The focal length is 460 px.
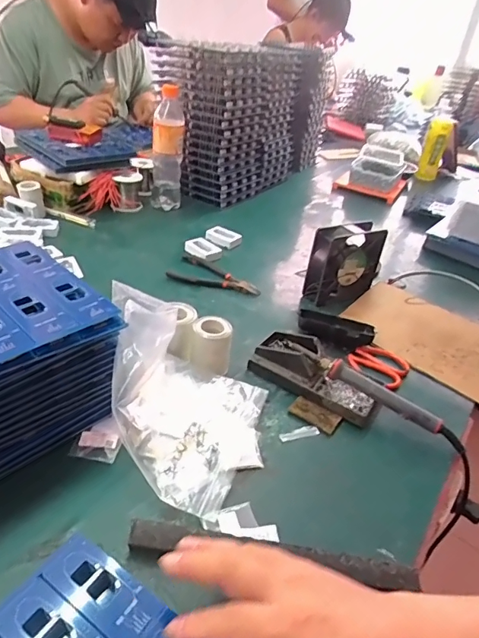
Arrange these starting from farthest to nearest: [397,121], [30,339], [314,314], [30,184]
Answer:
[397,121], [30,184], [314,314], [30,339]

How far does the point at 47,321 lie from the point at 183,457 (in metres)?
0.18

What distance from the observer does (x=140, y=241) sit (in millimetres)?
839

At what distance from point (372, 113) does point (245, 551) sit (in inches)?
75.85

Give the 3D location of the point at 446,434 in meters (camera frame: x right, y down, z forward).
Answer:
(0.230, 0.128, 0.515)

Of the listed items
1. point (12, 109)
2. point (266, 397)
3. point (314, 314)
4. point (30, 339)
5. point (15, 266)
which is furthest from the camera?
point (12, 109)

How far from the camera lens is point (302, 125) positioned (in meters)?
1.26

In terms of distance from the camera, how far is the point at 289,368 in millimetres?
573

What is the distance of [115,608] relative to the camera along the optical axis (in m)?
0.34

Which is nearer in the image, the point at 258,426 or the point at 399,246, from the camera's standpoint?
the point at 258,426

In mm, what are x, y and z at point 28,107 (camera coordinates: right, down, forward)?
(-573, -575, 1258)

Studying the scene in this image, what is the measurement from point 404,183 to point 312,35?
129.4 cm

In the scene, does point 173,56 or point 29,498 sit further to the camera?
point 173,56

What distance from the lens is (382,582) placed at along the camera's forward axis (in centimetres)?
37.4

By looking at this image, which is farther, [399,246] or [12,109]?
[12,109]

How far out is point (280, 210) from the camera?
108.8cm

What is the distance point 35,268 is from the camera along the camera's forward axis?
481 millimetres

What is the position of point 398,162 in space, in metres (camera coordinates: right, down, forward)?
(0.413, -0.409, 1.207)

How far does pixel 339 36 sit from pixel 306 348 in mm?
2167

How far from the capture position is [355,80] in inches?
75.03

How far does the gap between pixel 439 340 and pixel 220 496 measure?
0.40 meters

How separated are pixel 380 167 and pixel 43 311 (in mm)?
1034

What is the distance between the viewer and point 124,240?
2.757ft
